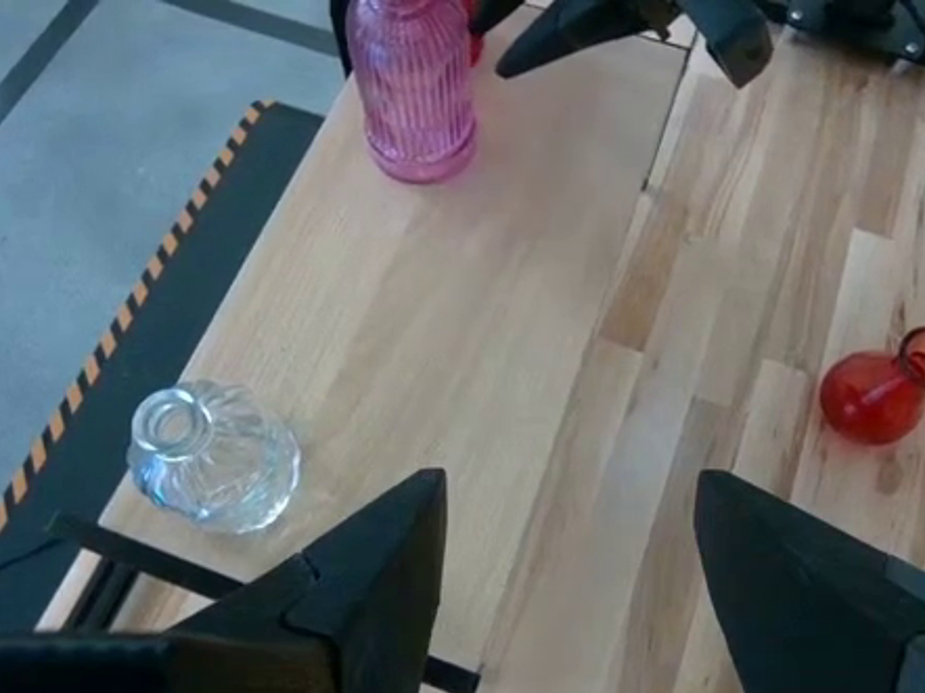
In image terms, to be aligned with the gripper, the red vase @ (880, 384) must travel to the left.
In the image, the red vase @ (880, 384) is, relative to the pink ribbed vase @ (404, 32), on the right.
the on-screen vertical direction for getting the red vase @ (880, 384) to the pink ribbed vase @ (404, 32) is up
